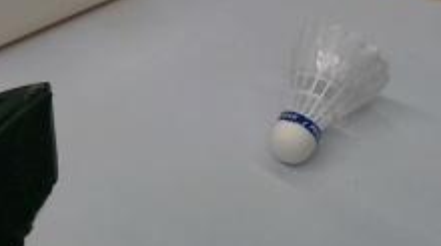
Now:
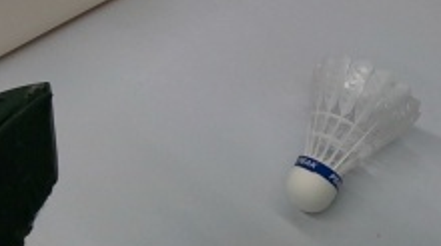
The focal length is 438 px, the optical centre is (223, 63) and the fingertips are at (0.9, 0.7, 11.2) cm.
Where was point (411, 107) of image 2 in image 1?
[381, 68]
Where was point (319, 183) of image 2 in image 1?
[300, 132]
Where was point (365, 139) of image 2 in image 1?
[341, 95]
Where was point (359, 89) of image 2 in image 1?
[334, 50]
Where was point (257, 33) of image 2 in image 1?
[239, 29]
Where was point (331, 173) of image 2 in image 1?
[311, 123]
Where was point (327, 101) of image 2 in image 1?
[305, 62]
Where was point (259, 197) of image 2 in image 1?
[244, 158]
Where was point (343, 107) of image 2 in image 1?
[320, 66]
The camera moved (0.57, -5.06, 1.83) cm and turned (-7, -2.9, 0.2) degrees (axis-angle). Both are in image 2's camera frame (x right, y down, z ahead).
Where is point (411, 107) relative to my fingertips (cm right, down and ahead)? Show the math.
Match in image 1: (381, 68)
Lens distortion: small
Without the rotation = (381, 68) rotated by (7, 2.9, -0.2) degrees = (408, 13)
Parallax in y = 13 − 107 = -94 px
Pixels from centre = 13 − 63 = -50 px
Depth = (focal length × move down − pixels from centre × move ahead) / parallax = (438 × (-5.06) − (-50) × 1.83) / (-94) = (-2216.28 − (-91.5)) / (-94) = -2124.78 / (-94) = 22.6 cm
Right of the camera = (x − centre x) × depth / focal length = (411 − 223) × 22.6 / 438 = 9.7 cm
Down from the camera = (y − centre y) × depth / focal length = (107 − 63) × 22.6 / 438 = 2.3 cm
From the fingertips = (right, down, depth) − fingertips = (9.7, 2.3, 22.6) − (0.9, 0.7, 11.2) = (8.8, 1.6, 11.4) cm
Between the fingers? no
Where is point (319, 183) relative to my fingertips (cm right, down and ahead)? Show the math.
Match in image 1: (300, 132)
Lens distortion: small
Without the rotation = (300, 132) rotated by (7, 2.9, -0.2) degrees = (322, 78)
Parallax in y = 78 − 183 = -105 px
Pixels from centre = 78 − 63 = 15 px
Depth = (focal length × move down − pixels from centre × move ahead) / parallax = (438 × (-5.06) − 15 × 1.83) / (-105) = (-2216.28 − 27.45) / (-105) = -2243.73 / (-105) = 21.4 cm
Right of the camera = (x − centre x) × depth / focal length = (319 − 223) × 21.4 / 438 = 4.7 cm
Down from the camera = (y − centre y) × depth / focal length = (183 − 63) × 21.4 / 438 = 5.9 cm
From the fingertips = (right, down, depth) − fingertips = (4.7, 5.9, 21.4) − (0.9, 0.7, 11.2) = (3.8, 5.2, 10.2) cm
Between the fingers? no
